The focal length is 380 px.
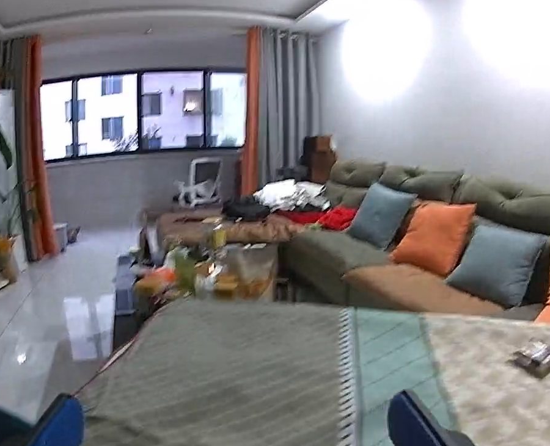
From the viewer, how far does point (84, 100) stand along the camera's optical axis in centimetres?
404.4

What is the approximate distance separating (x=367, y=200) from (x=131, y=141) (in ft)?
10.520

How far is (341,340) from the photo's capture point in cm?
36.1

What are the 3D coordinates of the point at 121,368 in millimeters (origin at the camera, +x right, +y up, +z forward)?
(-135, -125, 293)

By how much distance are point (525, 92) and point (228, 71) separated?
147.67 inches

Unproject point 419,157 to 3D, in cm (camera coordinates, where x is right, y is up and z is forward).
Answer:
(105.4, 51.0, 259.4)

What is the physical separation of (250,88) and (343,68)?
944 mm

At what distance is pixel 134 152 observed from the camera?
4.366 metres

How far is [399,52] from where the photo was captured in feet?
8.828

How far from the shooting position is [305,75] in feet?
12.577

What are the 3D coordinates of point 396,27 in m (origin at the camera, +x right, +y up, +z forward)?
(1.011, 1.632, 2.677)

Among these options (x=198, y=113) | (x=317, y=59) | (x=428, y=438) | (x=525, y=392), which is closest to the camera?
(x=428, y=438)

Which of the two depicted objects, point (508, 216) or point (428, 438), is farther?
point (508, 216)

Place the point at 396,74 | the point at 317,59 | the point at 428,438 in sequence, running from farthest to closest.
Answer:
the point at 317,59 > the point at 396,74 > the point at 428,438

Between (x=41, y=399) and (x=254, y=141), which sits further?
(x=254, y=141)

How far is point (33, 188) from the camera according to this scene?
301.9 centimetres

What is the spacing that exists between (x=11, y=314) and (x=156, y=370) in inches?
91.65

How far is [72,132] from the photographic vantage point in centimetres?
404.6

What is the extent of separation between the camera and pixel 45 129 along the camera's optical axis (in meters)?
3.891

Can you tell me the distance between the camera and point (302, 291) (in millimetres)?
2267

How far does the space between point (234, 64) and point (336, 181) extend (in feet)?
7.919

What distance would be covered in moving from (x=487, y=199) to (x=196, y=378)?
6.093 ft
